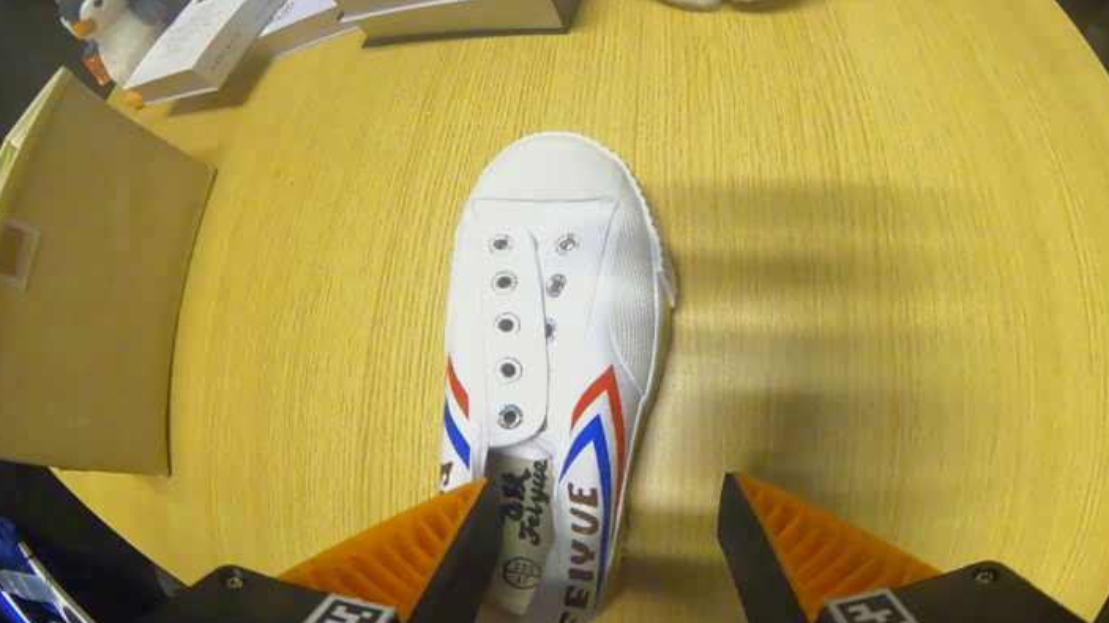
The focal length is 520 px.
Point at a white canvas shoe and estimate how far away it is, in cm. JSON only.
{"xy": [557, 268], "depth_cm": 18.6}
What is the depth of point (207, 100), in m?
0.358
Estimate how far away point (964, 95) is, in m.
0.245
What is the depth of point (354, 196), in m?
0.280
